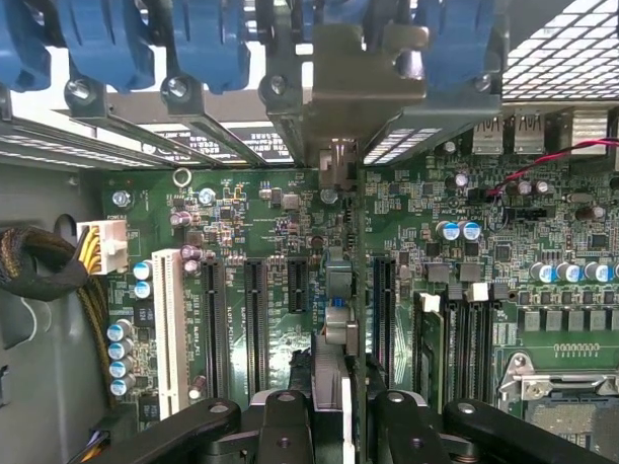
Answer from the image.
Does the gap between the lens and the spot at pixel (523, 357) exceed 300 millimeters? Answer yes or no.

No.

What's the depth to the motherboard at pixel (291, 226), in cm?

19.1 centimeters.

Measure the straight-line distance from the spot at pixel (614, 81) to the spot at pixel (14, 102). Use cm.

16.7 centimeters.

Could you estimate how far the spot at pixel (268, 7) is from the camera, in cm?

7.3 centimeters.

